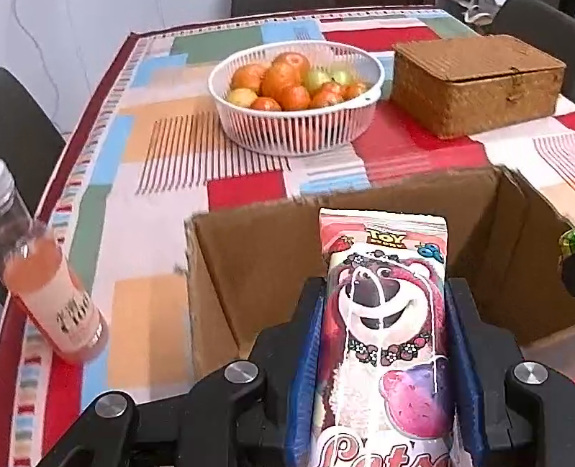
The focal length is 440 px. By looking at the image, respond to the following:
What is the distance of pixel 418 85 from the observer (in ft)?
1.903

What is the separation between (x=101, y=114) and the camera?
0.716 metres

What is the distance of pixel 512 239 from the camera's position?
11.84 inches

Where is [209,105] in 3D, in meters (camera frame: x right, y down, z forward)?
(-0.134, -0.206, 0.706)

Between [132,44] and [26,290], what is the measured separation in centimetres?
87.1

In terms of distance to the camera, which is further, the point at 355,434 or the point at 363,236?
the point at 363,236

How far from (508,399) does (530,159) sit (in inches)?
21.74

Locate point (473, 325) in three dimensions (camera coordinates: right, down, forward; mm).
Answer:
(43, 23, 96)

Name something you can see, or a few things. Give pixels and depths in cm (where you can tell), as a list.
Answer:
- wicker box [481,82]: 52.4 cm
- pink Lotso bear snack pack [383,381]: 9.3 cm
- open cardboard box [218,287]
- white fruit basket [297,103]: 54.3 cm
- juice bottle [38,273]: 30.7 cm

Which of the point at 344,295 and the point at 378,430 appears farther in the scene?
the point at 344,295

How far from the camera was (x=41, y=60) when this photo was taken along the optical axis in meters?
1.377

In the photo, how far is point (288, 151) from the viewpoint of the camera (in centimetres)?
56.7

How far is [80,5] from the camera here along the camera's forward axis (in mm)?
1627

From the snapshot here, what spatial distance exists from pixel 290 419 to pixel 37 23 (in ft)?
5.747

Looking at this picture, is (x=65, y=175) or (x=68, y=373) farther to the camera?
(x=65, y=175)

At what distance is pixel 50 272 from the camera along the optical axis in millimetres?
315

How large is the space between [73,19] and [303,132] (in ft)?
5.577

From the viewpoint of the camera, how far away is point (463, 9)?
1.880m
